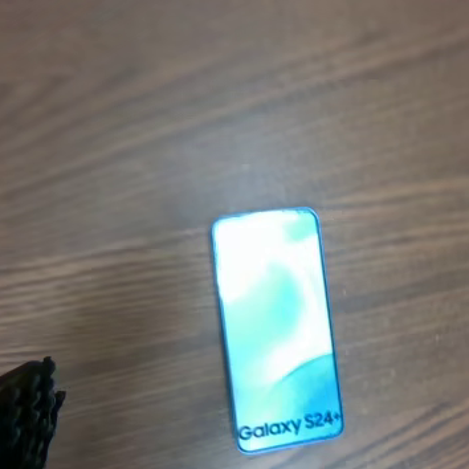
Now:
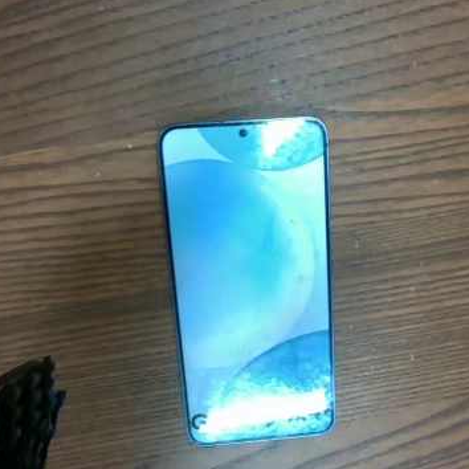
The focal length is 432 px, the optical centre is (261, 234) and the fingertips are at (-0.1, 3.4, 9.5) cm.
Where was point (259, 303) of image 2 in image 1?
[284, 337]
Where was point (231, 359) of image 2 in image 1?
[265, 380]
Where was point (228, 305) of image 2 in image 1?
[262, 338]
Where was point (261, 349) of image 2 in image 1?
[286, 371]
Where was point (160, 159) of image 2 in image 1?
[210, 240]
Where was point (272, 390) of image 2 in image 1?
[295, 404]
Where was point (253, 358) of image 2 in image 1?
[281, 379]
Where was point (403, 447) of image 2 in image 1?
[397, 448]
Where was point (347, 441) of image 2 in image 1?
[355, 446]
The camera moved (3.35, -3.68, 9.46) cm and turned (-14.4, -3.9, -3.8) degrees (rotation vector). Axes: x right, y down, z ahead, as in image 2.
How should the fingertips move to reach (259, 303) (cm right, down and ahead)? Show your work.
In image 1: (284, 337)
Lens distortion: small
With the camera's turn undone = (284, 337) rotated by (14.4, 3.9, 3.8) degrees = (310, 229)
Parallax in y = 229 − 303 = -74 px
Pixels from centre = 229 − 234 = -5 px
Depth = (focal length × move down − pixels from centre × move ahead) / parallax = (432 × (-3.68) − (-5) × 9.46) / (-74) = (-1589.76 − (-47.3)) / (-74) = -1542.46 / (-74) = 20.8 cm
Right of the camera = (x − centre x) × depth / focal length = (259 − 261) × 20.8 / 432 = -0.1 cm
Down from the camera = (y − centre y) × depth / focal length = (303 − 234) × 20.8 / 432 = 3.3 cm
From the fingertips = (right, down, depth) − fingertips = (-0.1, 3.3, 20.8) − (-0.1, 3.4, 9.5) = (0.0, -0.1, 11.3) cm
Is that point where the fingertips would close? no
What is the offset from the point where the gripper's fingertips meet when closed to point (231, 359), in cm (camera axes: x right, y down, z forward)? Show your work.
In image 1: (265, 380)
Lens distortion: small
With the camera's turn undone = (265, 380) rotated by (14.4, 3.9, 3.8) degrees = (288, 267)
Parallax in y = 267 − 359 = -92 px
Pixels from centre = 267 − 234 = 33 px
Depth = (focal length × move down − pixels from centre × move ahead) / parallax = (432 × (-3.68) − 33 × 9.46) / (-92) = (-1589.76 − 312.18) / (-92) = -1901.94 / (-92) = 20.7 cm
Right of the camera = (x − centre x) × depth / focal length = (231 − 261) × 20.7 / 432 = -1.4 cm
Down from the camera = (y − centre y) × depth / focal length = (359 − 234) × 20.7 / 432 = 6.0 cm
From the fingertips = (right, down, depth) − fingertips = (-1.4, 6.0, 20.7) − (-0.1, 3.4, 9.5) = (-1.3, 2.6, 11.2) cm
Is that point where the fingertips would close? no
